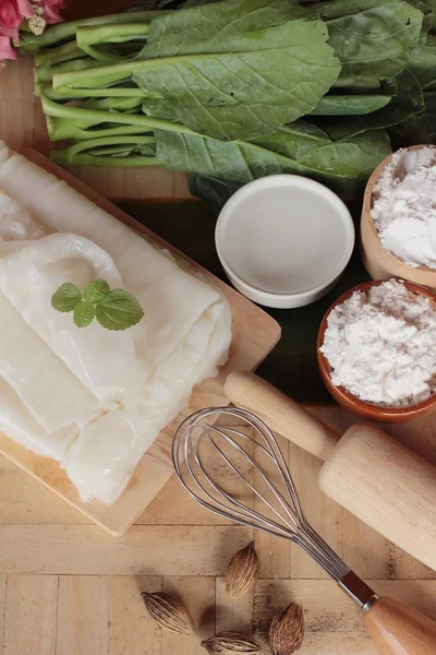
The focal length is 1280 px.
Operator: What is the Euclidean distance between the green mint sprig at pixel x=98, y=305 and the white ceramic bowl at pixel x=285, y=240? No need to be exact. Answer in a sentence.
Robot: distance from the green mint sprig at pixel x=98, y=305 to the white ceramic bowl at pixel x=285, y=240 is roughly 16 centimetres
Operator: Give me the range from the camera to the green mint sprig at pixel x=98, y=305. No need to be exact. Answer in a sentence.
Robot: Looking through the camera, the green mint sprig at pixel x=98, y=305 is about 78 centimetres away.
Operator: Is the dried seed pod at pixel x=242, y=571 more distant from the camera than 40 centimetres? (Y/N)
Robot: Y.
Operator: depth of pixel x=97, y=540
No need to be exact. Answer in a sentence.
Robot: In camera coordinates, pixel x=97, y=540 has a depth of 85 centimetres.
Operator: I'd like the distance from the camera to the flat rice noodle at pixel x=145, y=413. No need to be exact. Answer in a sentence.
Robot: The range from the camera to the flat rice noodle at pixel x=145, y=413 is 81 centimetres.
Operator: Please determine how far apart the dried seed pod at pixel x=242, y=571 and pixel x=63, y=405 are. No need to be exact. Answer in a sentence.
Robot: A straight line from the dried seed pod at pixel x=242, y=571 to pixel x=63, y=405 would be 16 centimetres long.
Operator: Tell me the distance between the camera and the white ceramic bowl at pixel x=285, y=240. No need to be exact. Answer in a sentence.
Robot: From where the picture was taken, the white ceramic bowl at pixel x=285, y=240 is about 88 centimetres away.
